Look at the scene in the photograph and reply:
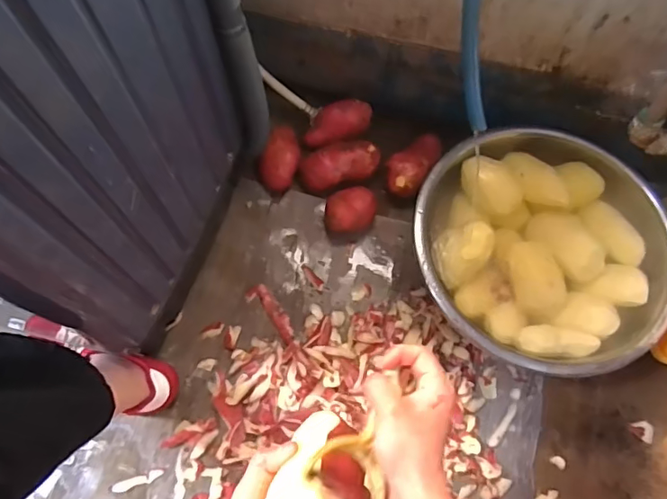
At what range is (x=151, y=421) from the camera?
762mm

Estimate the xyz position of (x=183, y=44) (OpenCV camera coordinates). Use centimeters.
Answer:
(-15.7, -21.4, 54.0)

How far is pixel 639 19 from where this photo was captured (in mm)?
622

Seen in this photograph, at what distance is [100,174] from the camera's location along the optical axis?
0.475 metres

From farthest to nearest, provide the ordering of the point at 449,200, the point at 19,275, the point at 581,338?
the point at 449,200, the point at 581,338, the point at 19,275

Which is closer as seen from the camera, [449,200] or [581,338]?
[581,338]

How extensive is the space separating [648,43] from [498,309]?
402mm

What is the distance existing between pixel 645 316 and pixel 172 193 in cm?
66.4

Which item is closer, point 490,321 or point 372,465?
point 372,465

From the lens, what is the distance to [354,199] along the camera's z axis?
2.775ft

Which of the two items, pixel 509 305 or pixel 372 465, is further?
pixel 509 305

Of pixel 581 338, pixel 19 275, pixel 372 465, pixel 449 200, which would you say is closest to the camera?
pixel 372 465

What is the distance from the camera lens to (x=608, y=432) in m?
0.769

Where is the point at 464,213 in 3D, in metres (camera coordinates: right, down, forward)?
(0.209, -0.058, 0.818)

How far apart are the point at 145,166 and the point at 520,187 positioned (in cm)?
54.8

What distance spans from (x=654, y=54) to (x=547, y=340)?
0.405 m

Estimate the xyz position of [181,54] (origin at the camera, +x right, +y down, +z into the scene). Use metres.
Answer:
(-0.160, -0.206, 0.544)

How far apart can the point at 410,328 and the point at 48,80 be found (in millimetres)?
594

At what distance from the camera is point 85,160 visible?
449 millimetres

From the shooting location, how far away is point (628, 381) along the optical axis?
77.9cm

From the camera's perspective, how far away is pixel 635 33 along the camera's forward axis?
64.1 cm

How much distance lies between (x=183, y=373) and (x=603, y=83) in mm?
747

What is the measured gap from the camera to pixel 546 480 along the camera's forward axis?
0.752 m
